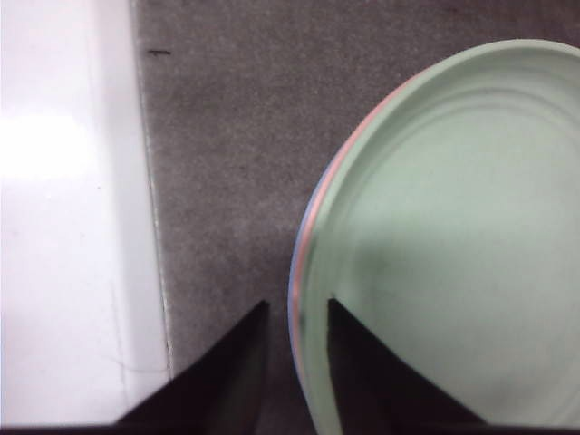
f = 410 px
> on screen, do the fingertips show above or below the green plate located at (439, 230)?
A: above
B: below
B: below
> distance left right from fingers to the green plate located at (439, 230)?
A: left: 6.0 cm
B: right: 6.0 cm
B: right: 6.0 cm
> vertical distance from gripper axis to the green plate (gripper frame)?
up: 0.4 cm
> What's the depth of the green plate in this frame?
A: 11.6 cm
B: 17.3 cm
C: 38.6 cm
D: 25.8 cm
B: 17.3 cm
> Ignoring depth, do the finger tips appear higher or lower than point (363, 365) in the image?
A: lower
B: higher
B: higher
